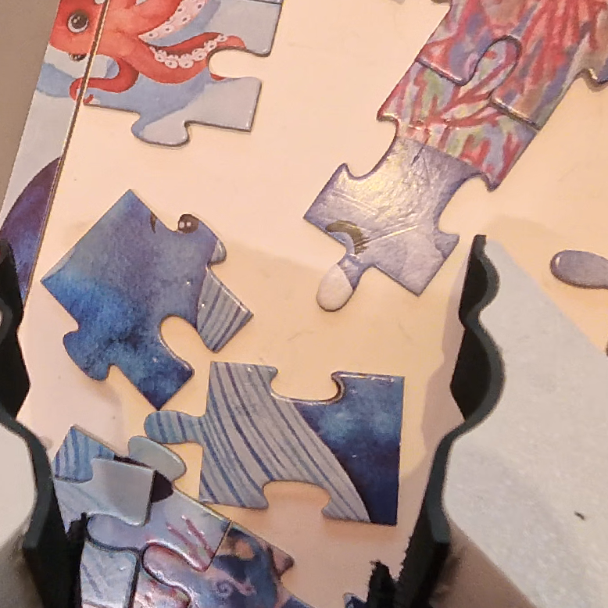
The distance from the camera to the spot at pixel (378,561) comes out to 15 cm.
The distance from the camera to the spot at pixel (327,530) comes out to 15 cm.
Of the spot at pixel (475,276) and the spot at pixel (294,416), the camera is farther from the spot at pixel (294,416).
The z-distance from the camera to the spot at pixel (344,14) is 16 cm.
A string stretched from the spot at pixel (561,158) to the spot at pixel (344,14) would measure 6 cm.
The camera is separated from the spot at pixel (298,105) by 16 cm.
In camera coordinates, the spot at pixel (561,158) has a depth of 16 cm.
